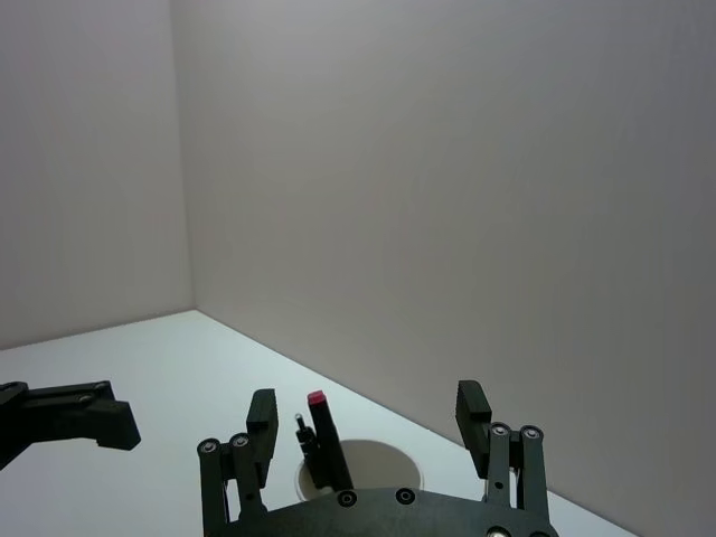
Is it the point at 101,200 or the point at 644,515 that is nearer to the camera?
the point at 644,515

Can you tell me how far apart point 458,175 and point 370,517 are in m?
0.411

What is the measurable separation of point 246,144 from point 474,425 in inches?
26.26

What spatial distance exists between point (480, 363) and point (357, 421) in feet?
0.601

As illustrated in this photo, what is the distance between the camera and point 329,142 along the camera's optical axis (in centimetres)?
59.1

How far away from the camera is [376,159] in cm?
54.3

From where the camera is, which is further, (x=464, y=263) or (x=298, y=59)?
(x=298, y=59)

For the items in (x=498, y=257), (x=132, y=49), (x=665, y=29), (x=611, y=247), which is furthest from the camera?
(x=132, y=49)

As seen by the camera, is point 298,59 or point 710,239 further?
point 298,59

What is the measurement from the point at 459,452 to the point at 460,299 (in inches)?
7.02

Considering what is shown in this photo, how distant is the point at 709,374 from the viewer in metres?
0.340

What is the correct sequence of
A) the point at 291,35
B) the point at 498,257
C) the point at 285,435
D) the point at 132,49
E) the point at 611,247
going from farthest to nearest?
the point at 132,49 > the point at 291,35 > the point at 285,435 > the point at 498,257 > the point at 611,247

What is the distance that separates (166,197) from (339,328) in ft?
1.518

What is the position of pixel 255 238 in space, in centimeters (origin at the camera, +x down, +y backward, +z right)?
(-5.2, -75.7, -17.1)

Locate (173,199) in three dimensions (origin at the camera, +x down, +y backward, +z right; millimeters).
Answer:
(-138, -870, -360)

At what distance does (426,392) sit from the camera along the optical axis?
556 mm

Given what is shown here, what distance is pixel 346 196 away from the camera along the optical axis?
0.592 metres

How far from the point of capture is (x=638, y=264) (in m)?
0.362

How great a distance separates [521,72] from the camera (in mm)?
399

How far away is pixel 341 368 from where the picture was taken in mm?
667

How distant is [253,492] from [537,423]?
405mm

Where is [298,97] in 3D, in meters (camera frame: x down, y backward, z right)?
(-0.239, -0.613, -0.080)

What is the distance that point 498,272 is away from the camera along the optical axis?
1.496 feet
